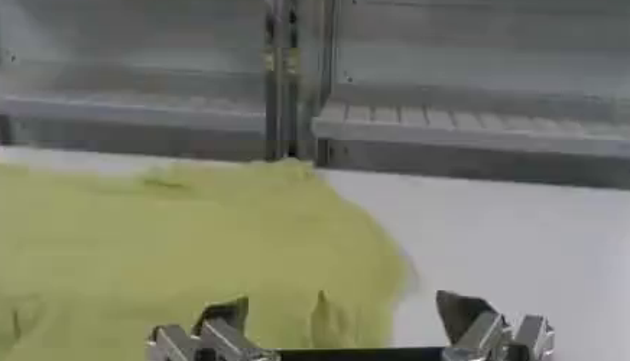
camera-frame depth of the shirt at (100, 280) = 32.8 cm.
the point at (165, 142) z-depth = 143.8 cm.
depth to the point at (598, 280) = 35.2 cm.
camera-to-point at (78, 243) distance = 37.3 cm.
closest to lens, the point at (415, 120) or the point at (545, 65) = The point at (415, 120).
